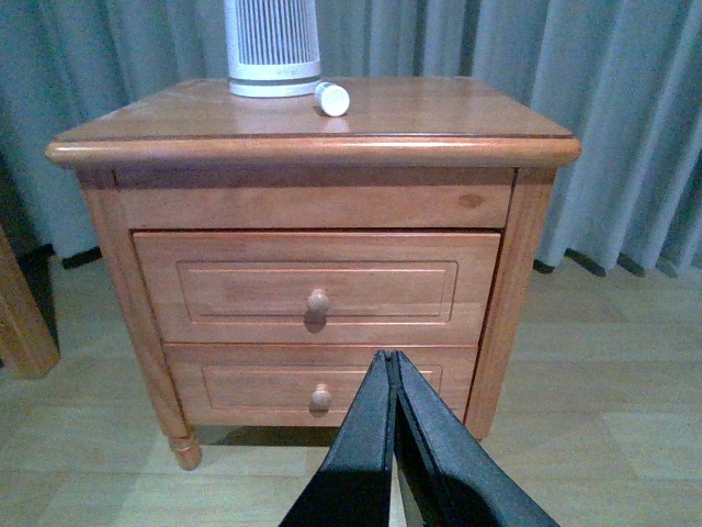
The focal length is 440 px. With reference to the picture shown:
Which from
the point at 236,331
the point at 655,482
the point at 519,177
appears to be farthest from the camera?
the point at 655,482

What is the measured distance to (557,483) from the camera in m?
0.638

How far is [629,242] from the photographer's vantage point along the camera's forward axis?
42.91 inches

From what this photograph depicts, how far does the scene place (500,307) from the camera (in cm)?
48.8

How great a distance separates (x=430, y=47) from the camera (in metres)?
0.869

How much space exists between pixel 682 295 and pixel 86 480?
126.7cm

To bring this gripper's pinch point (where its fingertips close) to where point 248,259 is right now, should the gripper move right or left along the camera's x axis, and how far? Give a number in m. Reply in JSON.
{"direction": "left", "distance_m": 0.116}

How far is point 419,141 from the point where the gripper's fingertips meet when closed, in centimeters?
31.4

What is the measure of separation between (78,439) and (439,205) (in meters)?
0.693

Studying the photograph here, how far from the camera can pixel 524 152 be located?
379 millimetres

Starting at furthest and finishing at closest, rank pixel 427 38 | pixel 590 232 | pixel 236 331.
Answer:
pixel 590 232, pixel 427 38, pixel 236 331

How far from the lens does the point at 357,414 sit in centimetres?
7.7

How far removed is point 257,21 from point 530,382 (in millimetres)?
738

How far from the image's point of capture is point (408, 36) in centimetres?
88.3

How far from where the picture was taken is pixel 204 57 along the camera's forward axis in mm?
857

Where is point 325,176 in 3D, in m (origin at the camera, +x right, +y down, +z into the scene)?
(-0.024, -0.086, 0.405)

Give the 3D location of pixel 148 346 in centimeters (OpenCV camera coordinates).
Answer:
(-24.2, 9.3, 52.0)

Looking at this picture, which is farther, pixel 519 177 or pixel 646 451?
pixel 646 451

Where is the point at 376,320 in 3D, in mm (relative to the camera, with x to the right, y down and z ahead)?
(29, 58, 496)

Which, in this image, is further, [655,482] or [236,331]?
[655,482]

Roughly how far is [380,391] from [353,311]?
0.405m

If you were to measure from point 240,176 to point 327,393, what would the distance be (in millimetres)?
296

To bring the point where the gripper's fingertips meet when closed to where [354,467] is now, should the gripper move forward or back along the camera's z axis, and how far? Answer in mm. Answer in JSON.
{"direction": "back", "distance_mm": 35}

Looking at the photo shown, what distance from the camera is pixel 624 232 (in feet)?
3.415

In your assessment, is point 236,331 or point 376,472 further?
point 236,331

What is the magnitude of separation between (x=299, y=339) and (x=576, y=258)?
3.073ft

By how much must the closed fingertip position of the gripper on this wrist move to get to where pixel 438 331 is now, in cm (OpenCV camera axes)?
(9.2, 4.9, 40.5)
